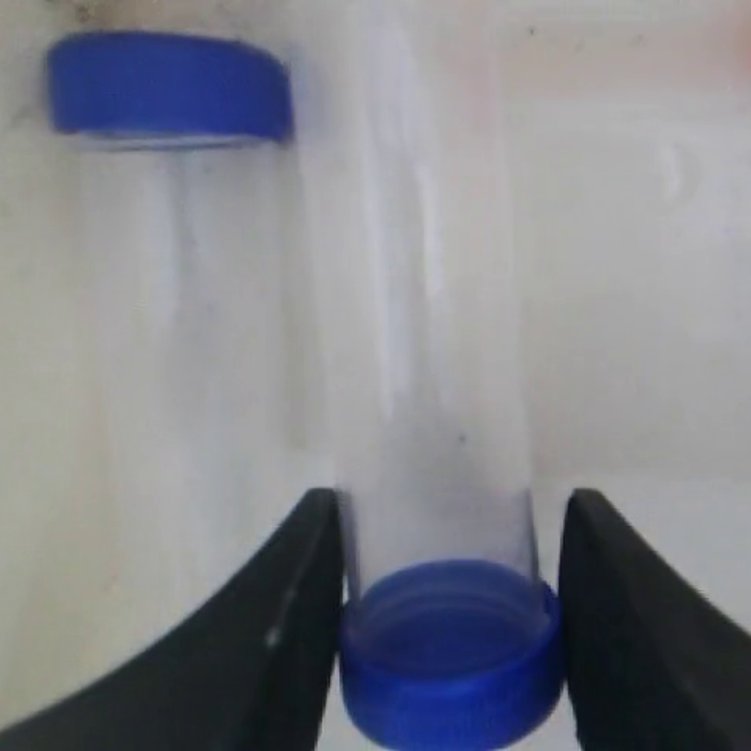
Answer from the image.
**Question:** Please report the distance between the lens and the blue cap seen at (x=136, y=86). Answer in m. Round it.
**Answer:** 0.11 metres.

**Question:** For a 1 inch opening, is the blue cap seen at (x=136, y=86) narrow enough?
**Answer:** Yes.

